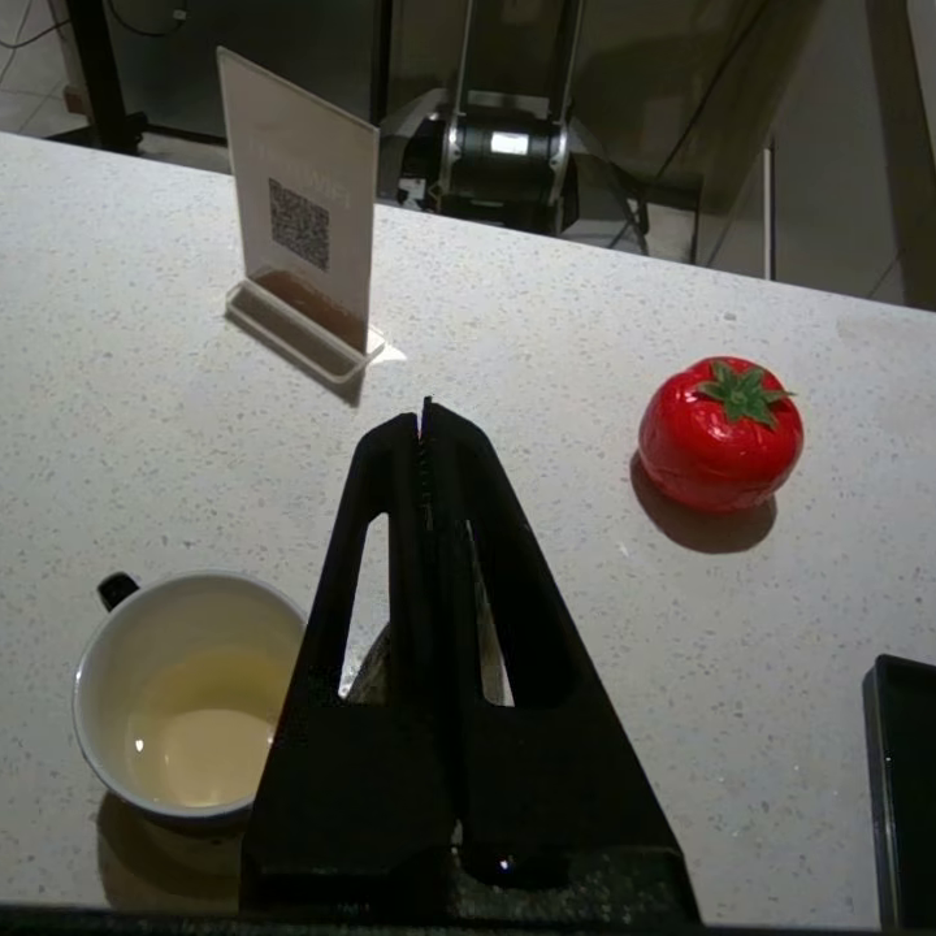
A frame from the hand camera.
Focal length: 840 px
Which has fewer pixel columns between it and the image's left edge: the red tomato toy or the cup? the cup
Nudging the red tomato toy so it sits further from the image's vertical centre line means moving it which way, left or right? right
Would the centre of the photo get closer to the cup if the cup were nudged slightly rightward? yes
